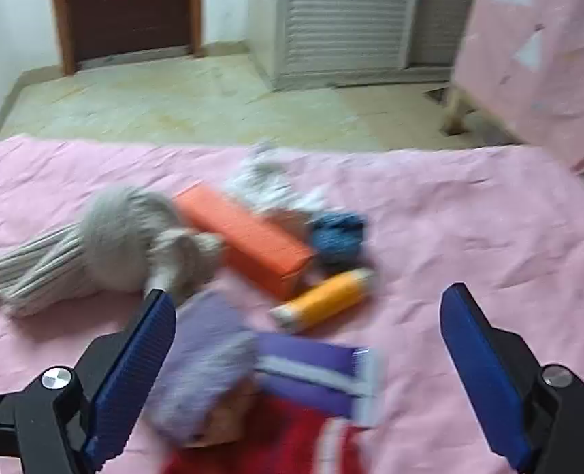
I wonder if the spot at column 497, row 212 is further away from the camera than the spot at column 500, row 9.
Nope

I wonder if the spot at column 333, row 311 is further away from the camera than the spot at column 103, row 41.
Nope

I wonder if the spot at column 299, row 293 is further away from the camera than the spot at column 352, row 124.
Nope

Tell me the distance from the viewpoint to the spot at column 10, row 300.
193 millimeters

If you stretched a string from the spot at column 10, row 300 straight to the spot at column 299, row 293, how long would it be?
164 millimeters

